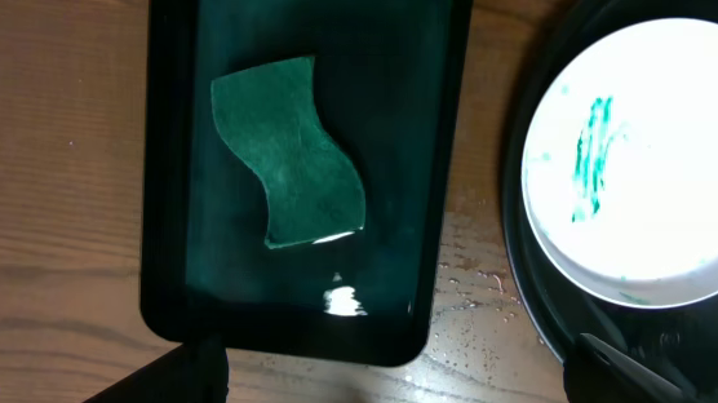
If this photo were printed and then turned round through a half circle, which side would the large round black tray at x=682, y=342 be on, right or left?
left

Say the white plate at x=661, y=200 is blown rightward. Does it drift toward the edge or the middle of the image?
the edge

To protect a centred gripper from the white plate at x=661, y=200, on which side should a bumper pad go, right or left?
right

